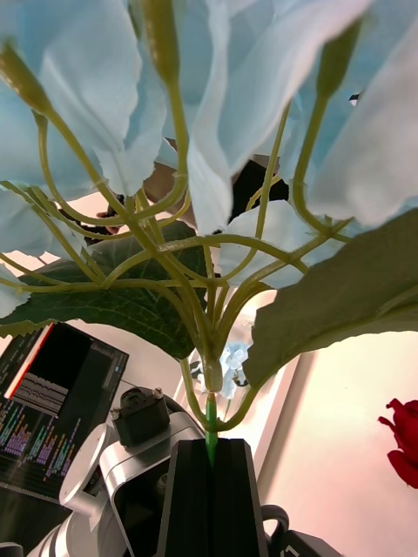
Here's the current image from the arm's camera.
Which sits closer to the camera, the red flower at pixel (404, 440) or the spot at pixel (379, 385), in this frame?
red flower at pixel (404, 440)

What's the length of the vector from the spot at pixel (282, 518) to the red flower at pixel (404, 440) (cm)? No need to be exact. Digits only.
22

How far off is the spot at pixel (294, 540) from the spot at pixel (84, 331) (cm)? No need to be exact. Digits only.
208

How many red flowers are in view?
There is one red flower in view.

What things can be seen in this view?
There is a pale blue artificial flower with green leaves, a red flower, a screen showing colored text, a silver and black device, and a black gripper.

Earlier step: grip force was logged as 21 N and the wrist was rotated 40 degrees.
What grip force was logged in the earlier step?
21 N

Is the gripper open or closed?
The gripper is closed around the green stem.

